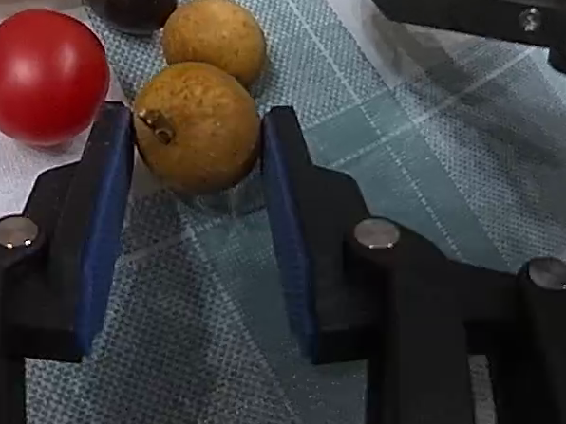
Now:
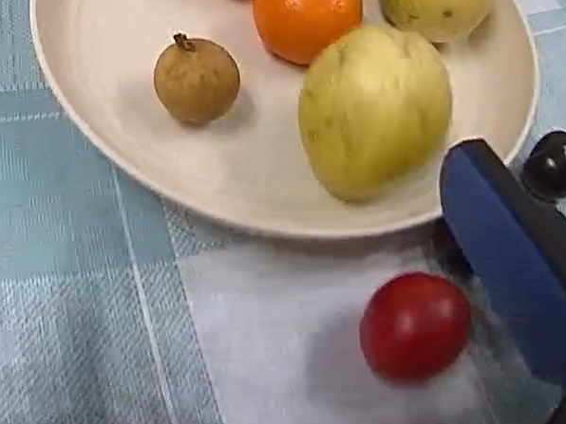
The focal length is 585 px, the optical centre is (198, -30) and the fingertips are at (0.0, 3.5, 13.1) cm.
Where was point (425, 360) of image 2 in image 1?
[47, 110]
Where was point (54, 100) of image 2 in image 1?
out of view
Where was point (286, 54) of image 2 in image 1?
out of view
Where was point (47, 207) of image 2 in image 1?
out of view
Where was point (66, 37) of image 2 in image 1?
out of view
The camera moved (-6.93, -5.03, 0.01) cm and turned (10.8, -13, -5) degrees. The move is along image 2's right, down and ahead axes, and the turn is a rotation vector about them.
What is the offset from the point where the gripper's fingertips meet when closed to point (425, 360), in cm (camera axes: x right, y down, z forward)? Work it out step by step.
Match in image 1: (47, 110)
Lens distortion: too large to triangulate
Estimated depth ≈ 12.2 cm
Right of the camera ≈ 6.1 cm
Down from the camera ≈ 10.5 cm
Offset = (right, down, depth) - fingertips = (6.1, 10.5, 12.2) - (0.0, 3.5, 13.1) = (6.1, 7.0, -0.9) cm
If I closed now, would that point be between the fingertips? no
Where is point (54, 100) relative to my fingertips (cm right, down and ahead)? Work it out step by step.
Match in image 1: out of view, so can't triangulate
Estimated depth ≈ 20.2 cm
Right of the camera ≈ -5.2 cm
Down from the camera ≈ 4.7 cm
Offset = (right, down, depth) - fingertips = (-5.2, 4.7, 20.2) - (0.0, 3.5, 13.1) = (-5.2, 1.2, 7.1) cm
If I closed now, would that point be between the fingertips? no
